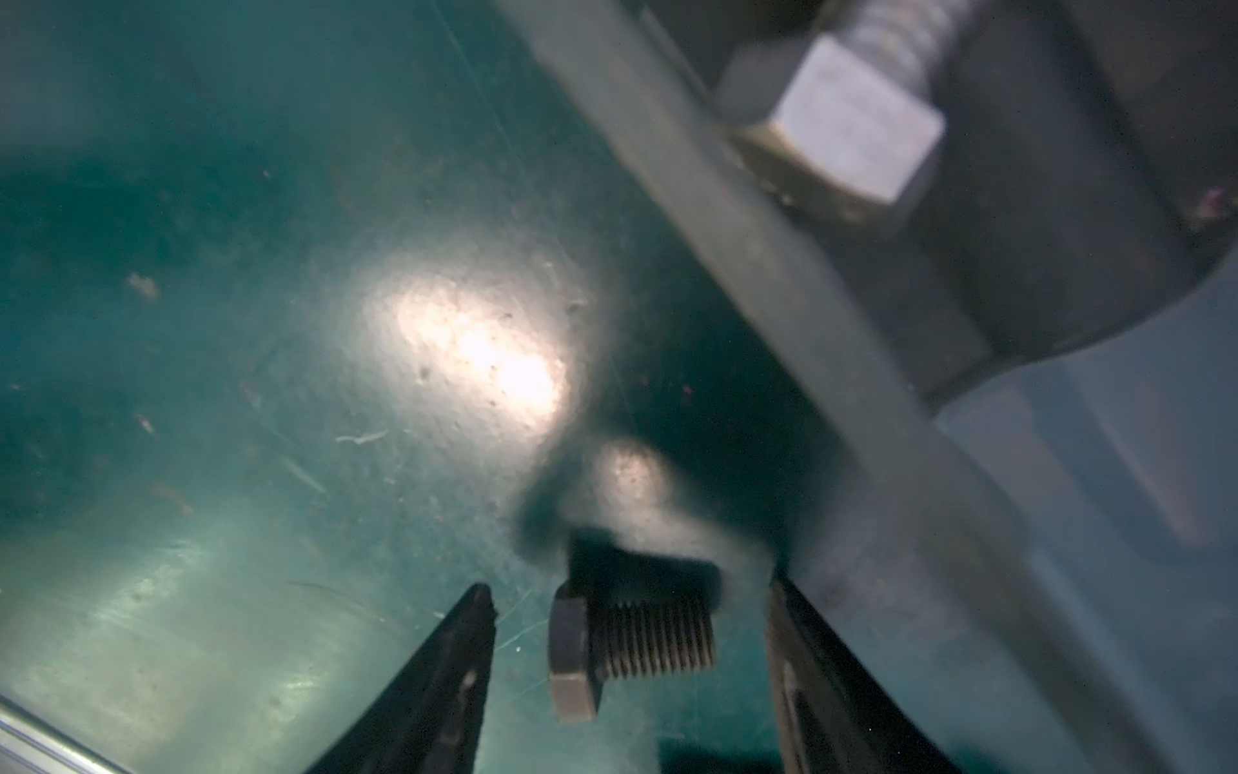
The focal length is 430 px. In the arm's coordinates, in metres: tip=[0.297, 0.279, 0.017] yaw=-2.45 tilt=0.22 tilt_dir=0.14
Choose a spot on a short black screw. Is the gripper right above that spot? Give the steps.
Short black screw: at (629, 644)
Where the gripper would land: (619, 620)
Error right in the picture ≈ 0.003 m
Error up in the picture ≈ 0.000 m
Picture right, in the arm's axes = (cos(yaw), sin(yaw)) = (cos(-2.45), sin(-2.45)) = (-0.770, -0.638)
Picture up, in the arm's axes = (-sin(yaw), cos(yaw)) = (0.638, -0.770)
Move = error right · picture right + error up · picture up = 0.003 · (-0.770, -0.638) + 0.000 · (0.638, -0.770) = (-0.002, -0.002) m
Goal = tip + move = (0.297, 0.279) + (-0.002, -0.002) = (0.295, 0.277) m
Length of the move = √((-0.002)² + (-0.002)²) = 0.003 m
Lined up (within 0.02 m)? 0.003 < 0.02, so yes
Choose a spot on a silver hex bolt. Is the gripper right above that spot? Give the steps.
Silver hex bolt: at (837, 133)
Where the gripper would land: (619, 620)
Error right in the picture ≈ 0.025 m
Error up in the picture ≈ 0.086 m
Picture right, in the arm's axes = (cos(yaw), sin(yaw)) = (cos(-2.45), sin(-2.45)) = (-0.770, -0.638)
Picture up, in the arm's axes = (-sin(yaw), cos(yaw)) = (0.638, -0.770)
Move = error right · picture right + error up · picture up = 0.025 · (-0.770, -0.638) + 0.086 · (0.638, -0.770) = (0.036, -0.082) m
Goal = tip + move = (0.297, 0.279) + (0.036, -0.082) = (0.333, 0.197) m
Length of the move = √(0.036² + (-0.082)²) = 0.090 m
Lined up (within 0.02 m)? 0.090 ≥ 0.02, so no
